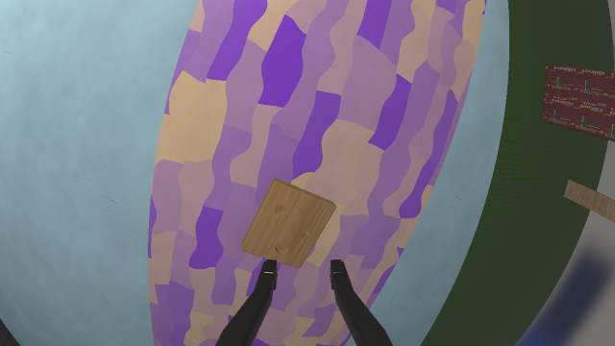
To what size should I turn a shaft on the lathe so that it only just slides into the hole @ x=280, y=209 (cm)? 0.7
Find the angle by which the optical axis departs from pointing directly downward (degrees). 21
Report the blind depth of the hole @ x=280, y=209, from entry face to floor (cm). 0.3
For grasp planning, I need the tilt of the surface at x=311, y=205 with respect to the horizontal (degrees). 0
